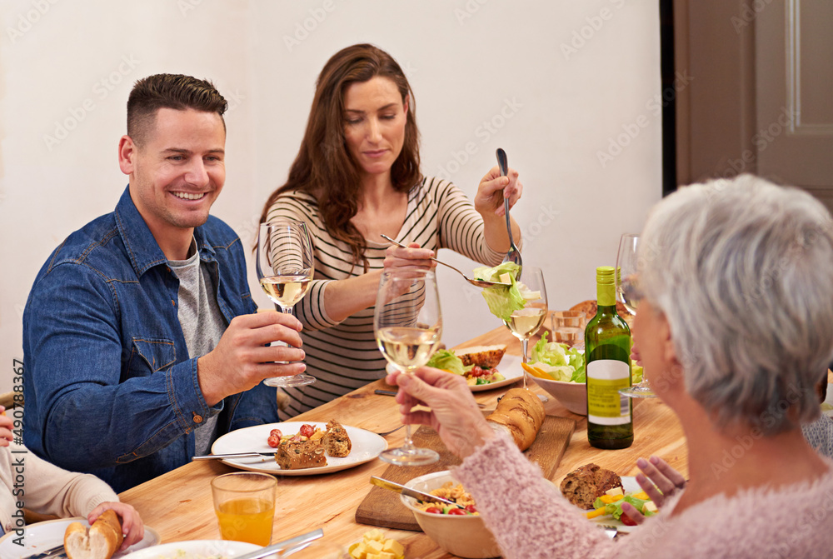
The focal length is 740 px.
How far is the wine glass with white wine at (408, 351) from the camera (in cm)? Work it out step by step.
Edge pixels: (408, 270), (408, 465)
True span ≈ 25.8 cm
Apparent span = 465 - 270 = 195 px
Depth = focal length * true span / apparent span = 740 * 25.8 / 195 = 97.9 cm
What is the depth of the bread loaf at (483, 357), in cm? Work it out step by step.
Edge pixels: (454, 353), (505, 348)
True span ≈ 13.0 cm
Apparent span = sqrt((505 - 454)^2 + (353 - 348)^2) = 51 px
Depth = focal length * true span / apparent span = 740 * 13.0 / 51 = 188.6 cm
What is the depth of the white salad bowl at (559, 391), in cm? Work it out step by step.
Edge pixels: (526, 374), (586, 385)
True span ≈ 12.8 cm
Apparent span = sqrt((586 - 526)^2 + (385 - 374)^2) = 61 px
Depth = focal length * true span / apparent span = 740 * 12.8 / 61 = 155.3 cm
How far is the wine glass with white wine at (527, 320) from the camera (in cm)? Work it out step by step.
Edge pixels: (537, 267), (524, 362)
True span ≈ 19.8 cm
Apparent span = sqrt((537 - 524)^2 + (362 - 267)^2) = 96 px
Depth = focal length * true span / apparent span = 740 * 19.8 / 96 = 152.6 cm
